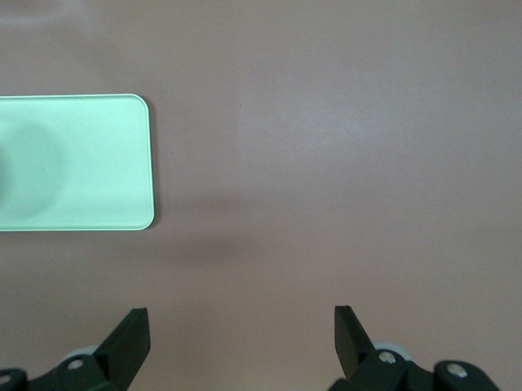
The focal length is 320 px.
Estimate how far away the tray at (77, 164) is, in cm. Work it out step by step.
True span ≈ 26.8 cm
Edge pixels: (77, 95), (77, 230)
Span in the image = 230 - 95 = 135 px
Distance from the camera = focal length · true span / span in the image = 320 · 26.8 / 135 = 63.5 cm
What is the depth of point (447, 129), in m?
0.598
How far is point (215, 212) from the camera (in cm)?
63.4
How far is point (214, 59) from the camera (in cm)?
59.3
